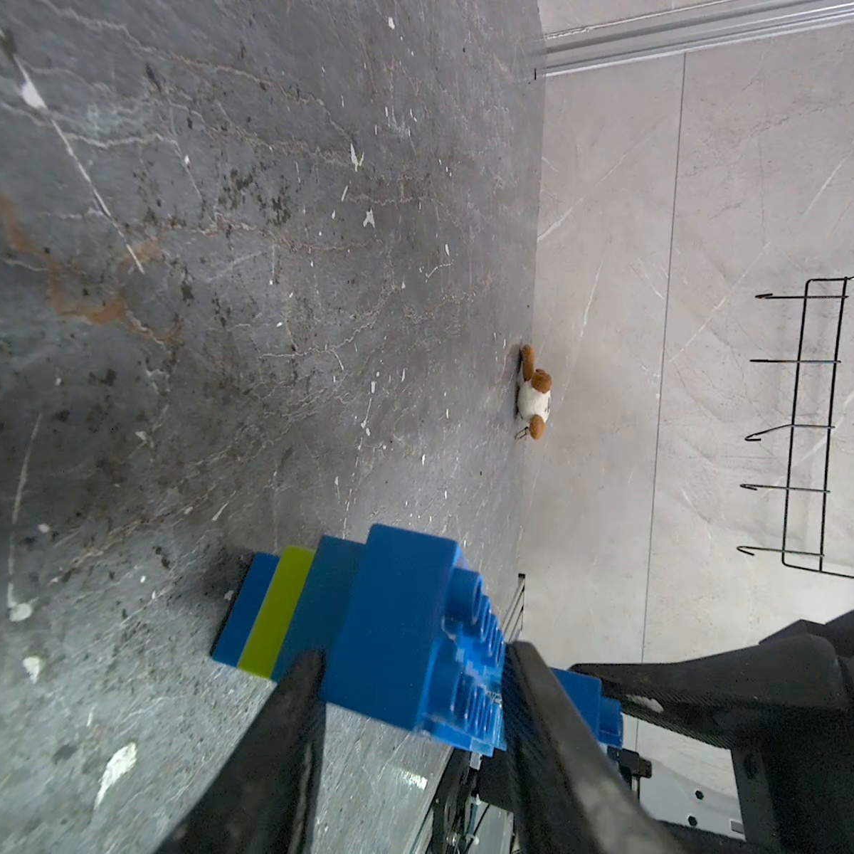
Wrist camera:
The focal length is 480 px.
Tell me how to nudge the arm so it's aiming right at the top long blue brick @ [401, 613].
left by 0.3 centimeters / up by 1.2 centimeters
